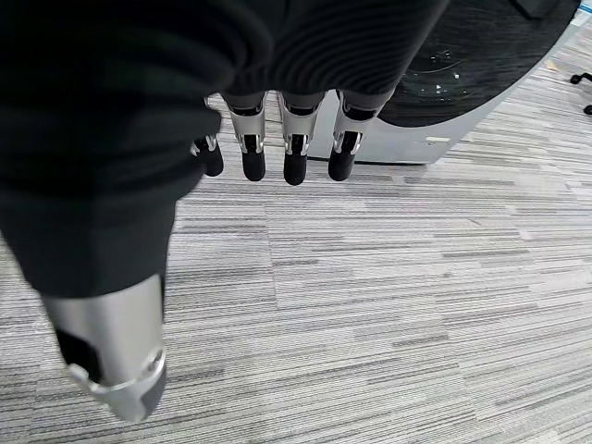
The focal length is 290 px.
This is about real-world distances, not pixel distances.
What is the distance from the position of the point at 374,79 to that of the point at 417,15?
22mm

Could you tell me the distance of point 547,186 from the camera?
46.06 inches

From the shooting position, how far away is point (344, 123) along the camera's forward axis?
14.5 centimetres

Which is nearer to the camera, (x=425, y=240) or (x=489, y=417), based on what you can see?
(x=489, y=417)

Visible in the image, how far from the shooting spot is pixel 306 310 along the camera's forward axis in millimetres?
702

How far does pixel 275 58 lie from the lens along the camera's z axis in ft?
0.263

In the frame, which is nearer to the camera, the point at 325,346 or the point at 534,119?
the point at 325,346

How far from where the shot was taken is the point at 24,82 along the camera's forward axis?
0.041 meters

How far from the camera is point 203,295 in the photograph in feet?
2.158

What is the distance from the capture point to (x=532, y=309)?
2.865 feet

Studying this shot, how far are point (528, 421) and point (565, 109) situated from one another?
1.657 m

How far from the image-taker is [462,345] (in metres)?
0.763

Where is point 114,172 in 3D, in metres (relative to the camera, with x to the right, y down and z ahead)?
(-0.027, -0.010, 0.048)

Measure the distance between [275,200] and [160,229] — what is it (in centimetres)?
77.2

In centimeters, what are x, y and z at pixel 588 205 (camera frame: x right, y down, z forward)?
(127.0, -12.4, 118.6)

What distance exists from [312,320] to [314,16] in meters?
0.679

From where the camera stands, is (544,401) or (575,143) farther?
(575,143)
